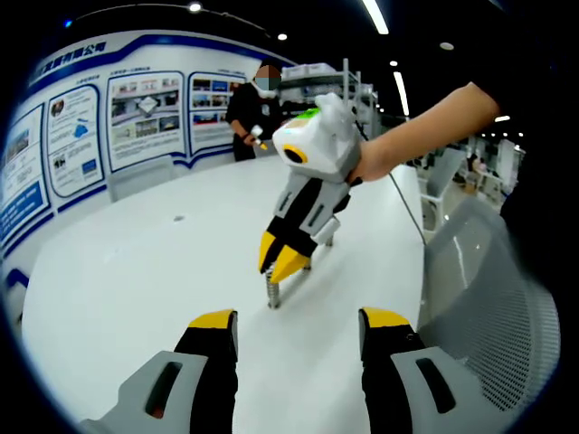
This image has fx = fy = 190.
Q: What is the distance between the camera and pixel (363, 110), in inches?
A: 113.8 in.
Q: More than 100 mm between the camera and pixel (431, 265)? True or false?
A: True.
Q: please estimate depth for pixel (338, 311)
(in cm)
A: 23.8 cm.
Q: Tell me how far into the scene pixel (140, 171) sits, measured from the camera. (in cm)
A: 76.7 cm.
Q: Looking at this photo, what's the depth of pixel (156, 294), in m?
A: 0.240 m.
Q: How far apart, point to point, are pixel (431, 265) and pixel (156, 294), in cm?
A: 51.9 cm.
